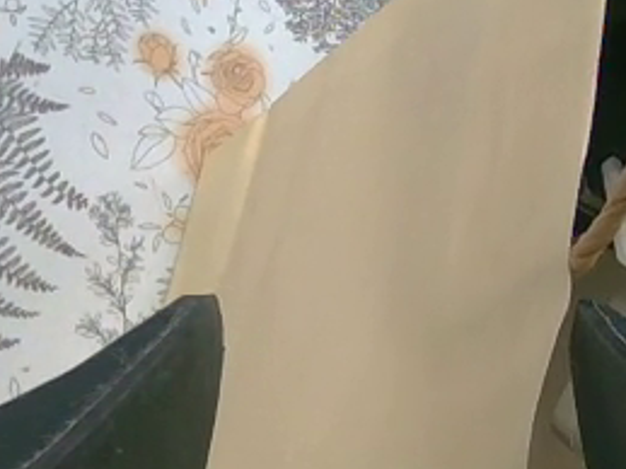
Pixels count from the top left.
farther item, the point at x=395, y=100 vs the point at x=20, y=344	The point at x=20, y=344
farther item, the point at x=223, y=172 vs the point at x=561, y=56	The point at x=223, y=172
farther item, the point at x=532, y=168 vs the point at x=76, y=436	The point at x=532, y=168
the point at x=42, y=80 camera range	41.8cm
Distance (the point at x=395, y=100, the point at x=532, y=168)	7.7cm
